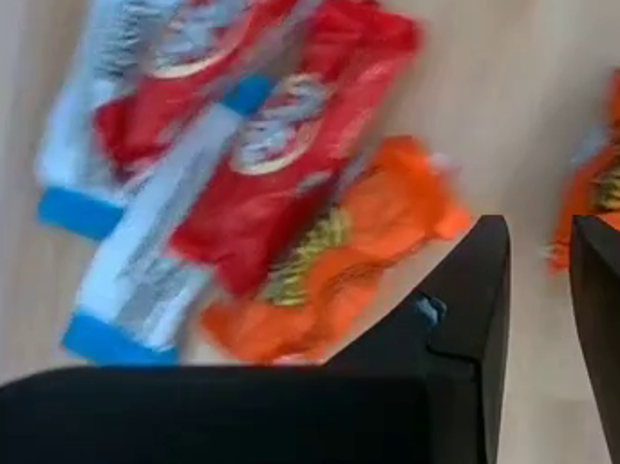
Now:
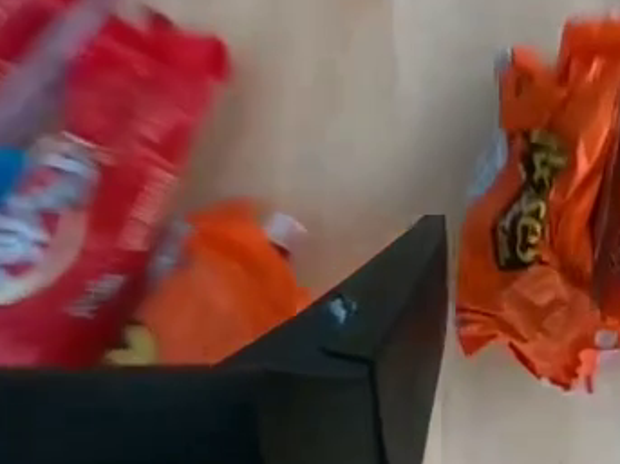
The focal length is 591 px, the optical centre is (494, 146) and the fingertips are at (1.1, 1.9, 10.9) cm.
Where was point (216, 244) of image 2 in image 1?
[391, 163]
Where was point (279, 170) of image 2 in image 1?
[435, 122]
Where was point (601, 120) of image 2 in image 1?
out of view
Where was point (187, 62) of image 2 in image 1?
[390, 34]
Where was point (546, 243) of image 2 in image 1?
out of view
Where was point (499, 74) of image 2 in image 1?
[610, 79]
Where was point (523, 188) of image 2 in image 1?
[614, 161]
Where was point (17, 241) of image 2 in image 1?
[267, 136]
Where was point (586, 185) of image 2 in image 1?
out of view
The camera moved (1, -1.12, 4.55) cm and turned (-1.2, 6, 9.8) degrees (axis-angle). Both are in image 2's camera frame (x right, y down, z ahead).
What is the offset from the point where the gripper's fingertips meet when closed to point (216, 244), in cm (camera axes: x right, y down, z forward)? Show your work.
Match in image 1: (391, 163)
Lens distortion: small
With the camera's turn undone = (391, 163) rotated by (1.2, -6, -9.8) degrees = (330, 174)
Parallax in x = 330 - 216 = 114 px
Pixels from centre = 330 - 494 = -164 px
Depth = (focal length * move right - pixels from centre * move ahead) / parallax = (591 * 1 - (-164) * 4.55) / 114 = (591 - (-746.2)) / 114 = 1337.2 / 114 = 11.7 cm
Right of the camera = (x - centre x) * depth / focal length = (216 - 494) * 11.7 / 591 = -5.5 cm
Down from the camera = (y - centre y) * depth / focal length = (244 - 146) * 11.7 / 591 = 1.9 cm
Offset = (right, down, depth) - fingertips = (-5.5, 1.9, 11.7) - (1.1, 1.9, 10.9) = (-6.6, 0.0, 0.8) cm
If I closed now, would that point be between the fingertips? no
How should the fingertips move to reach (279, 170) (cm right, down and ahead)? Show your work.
Match in image 1: (435, 122)
Lens distortion: small
With the camera's turn undone = (435, 122) rotated by (1.2, -6, -9.8) degrees = (367, 125)
Parallax in x = 367 - 279 = 88 px
Pixels from centre = 367 - 494 = -127 px
Depth = (focal length * move right - pixels from centre * move ahead) / parallax = (591 * 1 - (-127) * 4.55) / 88 = (591 - (-577.85)) / 88 = 1168.85 / 88 = 13.3 cm
Right of the camera = (x - centre x) * depth / focal length = (279 - 494) * 13.3 / 591 = -4.8 cm
Down from the camera = (y - centre y) * depth / focal length = (170 - 146) * 13.3 / 591 = 0.5 cm
Offset = (right, down, depth) - fingertips = (-4.8, 0.5, 13.3) - (1.1, 1.9, 10.9) = (-5.9, -1.4, 2.4) cm
If I closed now, would that point be between the fingertips? no
